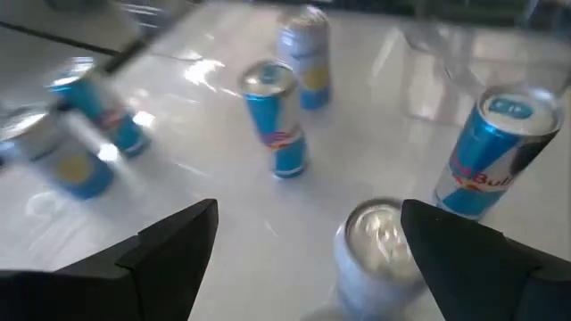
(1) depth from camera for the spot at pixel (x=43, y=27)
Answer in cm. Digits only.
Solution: 285.5
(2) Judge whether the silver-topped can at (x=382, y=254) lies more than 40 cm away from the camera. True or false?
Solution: false
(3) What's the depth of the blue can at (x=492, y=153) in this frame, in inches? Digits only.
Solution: 8.2
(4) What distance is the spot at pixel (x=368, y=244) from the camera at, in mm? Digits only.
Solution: 179
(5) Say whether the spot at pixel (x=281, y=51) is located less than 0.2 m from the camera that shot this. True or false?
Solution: false
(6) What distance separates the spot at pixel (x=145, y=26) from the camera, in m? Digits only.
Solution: 0.539
